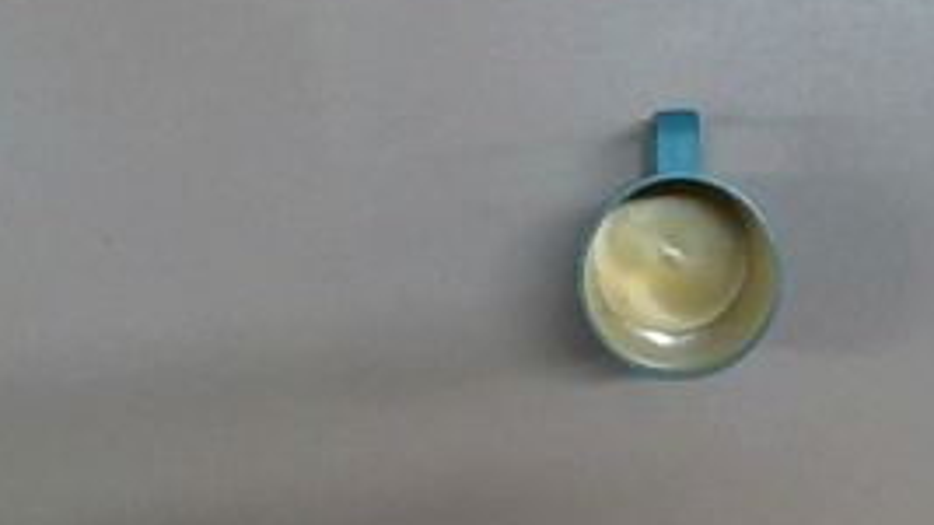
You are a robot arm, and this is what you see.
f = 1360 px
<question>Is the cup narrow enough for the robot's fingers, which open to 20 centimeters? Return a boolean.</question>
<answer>True</answer>
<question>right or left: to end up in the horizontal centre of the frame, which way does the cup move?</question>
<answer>left</answer>
